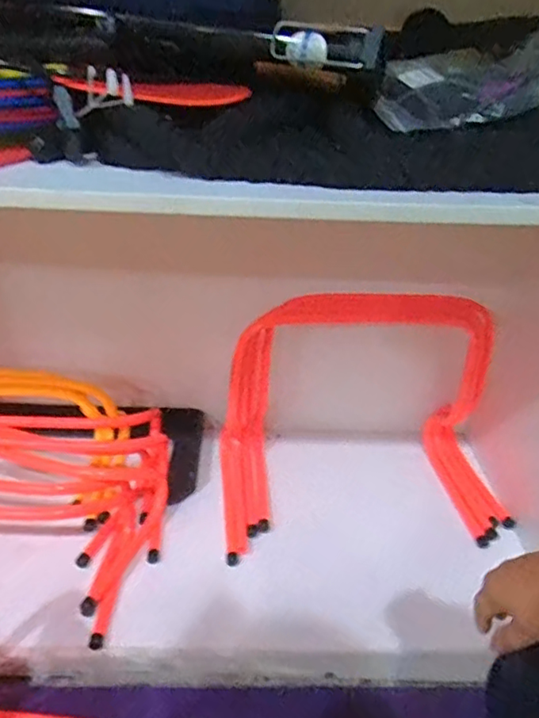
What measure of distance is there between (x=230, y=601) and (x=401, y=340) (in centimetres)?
59.8

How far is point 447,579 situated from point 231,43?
0.918 meters

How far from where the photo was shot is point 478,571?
3.440 ft

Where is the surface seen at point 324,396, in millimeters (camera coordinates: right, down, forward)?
(128, 88, 1339)

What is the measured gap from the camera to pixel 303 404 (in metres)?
1.362

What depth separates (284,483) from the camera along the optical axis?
3.816 feet

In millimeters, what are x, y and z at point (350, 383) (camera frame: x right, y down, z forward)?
(184, 57, 1303)

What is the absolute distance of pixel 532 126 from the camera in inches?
29.15

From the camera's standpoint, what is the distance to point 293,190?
0.553m

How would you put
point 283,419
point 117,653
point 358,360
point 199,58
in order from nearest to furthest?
point 199,58
point 117,653
point 358,360
point 283,419

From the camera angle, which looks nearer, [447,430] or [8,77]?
[8,77]

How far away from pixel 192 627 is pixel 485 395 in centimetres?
71.5

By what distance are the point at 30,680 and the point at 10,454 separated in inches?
14.46

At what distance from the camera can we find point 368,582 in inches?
40.14

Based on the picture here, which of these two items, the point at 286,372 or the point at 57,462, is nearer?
the point at 57,462

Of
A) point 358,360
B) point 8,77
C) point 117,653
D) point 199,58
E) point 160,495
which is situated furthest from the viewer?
point 358,360

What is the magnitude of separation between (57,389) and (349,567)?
0.639 metres

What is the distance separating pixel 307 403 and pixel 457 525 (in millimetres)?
425

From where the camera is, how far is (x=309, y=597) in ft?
3.250

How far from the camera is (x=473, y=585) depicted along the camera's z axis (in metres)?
1.027

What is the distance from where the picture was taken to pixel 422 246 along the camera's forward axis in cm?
106.4

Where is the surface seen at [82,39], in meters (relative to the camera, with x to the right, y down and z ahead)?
(-0.212, -0.362, 0.651)

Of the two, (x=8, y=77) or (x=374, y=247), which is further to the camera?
(x=374, y=247)
